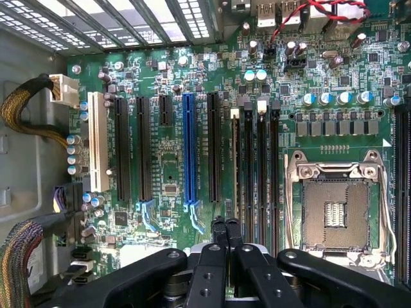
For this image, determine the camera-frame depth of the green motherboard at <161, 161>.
about 222 mm
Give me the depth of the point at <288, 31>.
about 200 mm
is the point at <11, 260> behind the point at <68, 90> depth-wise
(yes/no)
no
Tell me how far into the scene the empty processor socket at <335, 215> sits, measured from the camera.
about 200 mm
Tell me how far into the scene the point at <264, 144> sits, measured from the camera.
about 204 mm
